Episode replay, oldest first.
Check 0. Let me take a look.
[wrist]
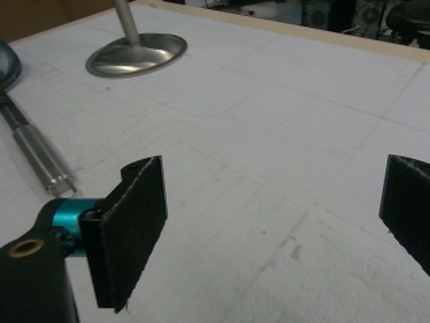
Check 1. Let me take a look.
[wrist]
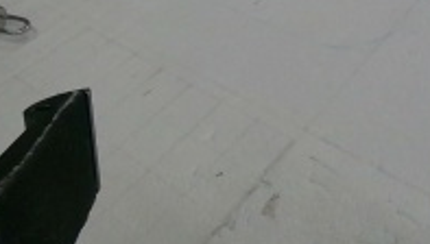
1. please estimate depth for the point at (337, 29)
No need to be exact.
It's about 10 inches away.
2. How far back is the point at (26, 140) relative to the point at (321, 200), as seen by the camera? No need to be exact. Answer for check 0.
It's 3 inches deeper.
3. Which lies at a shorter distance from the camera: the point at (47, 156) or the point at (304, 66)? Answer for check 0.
The point at (47, 156) is closest.
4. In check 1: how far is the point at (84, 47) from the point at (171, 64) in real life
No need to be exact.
roughly 2 inches
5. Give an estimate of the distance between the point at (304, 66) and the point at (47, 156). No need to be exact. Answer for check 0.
I'd say 11 inches.
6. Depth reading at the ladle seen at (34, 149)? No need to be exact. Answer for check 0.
It's 11 inches away.
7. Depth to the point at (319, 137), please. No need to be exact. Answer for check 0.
10 inches, roughly.
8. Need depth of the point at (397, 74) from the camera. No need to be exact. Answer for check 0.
It's roughly 12 inches from the lens.
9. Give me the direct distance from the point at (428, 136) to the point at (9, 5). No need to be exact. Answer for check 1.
Around 10 inches.
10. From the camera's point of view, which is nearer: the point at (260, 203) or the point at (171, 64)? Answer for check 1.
That's the point at (260, 203).
